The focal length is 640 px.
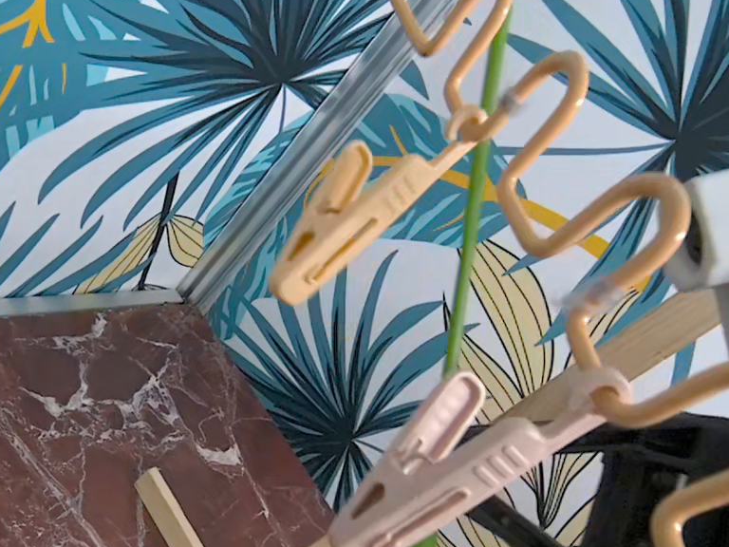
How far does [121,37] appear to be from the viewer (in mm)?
483

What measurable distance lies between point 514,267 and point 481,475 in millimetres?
508

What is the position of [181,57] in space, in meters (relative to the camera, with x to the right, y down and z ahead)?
(-0.155, -0.169, 0.549)

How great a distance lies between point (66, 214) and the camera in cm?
56.7

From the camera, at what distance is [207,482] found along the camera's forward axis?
1.963 feet

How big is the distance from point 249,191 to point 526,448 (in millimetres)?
616

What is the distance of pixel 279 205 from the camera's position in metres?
0.809

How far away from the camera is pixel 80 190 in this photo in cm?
56.0

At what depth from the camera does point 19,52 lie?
16.42 inches

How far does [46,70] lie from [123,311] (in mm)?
300

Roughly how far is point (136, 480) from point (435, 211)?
1.367 ft

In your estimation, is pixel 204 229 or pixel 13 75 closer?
pixel 13 75

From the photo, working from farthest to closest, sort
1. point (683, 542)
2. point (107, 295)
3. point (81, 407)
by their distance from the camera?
point (107, 295), point (81, 407), point (683, 542)

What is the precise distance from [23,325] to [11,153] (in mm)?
159

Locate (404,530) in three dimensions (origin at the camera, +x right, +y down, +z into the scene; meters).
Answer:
(0.014, 0.085, 0.231)

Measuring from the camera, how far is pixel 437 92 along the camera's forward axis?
75.6 cm

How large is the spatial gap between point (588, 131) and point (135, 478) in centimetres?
51.3

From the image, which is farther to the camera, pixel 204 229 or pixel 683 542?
pixel 204 229

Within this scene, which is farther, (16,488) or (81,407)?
(81,407)

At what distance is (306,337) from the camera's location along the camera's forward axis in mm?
809

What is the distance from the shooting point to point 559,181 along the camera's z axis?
2.327 ft

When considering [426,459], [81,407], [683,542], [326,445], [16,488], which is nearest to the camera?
[683,542]

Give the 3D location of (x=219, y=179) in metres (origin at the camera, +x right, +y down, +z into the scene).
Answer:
(-0.163, -0.099, 0.726)
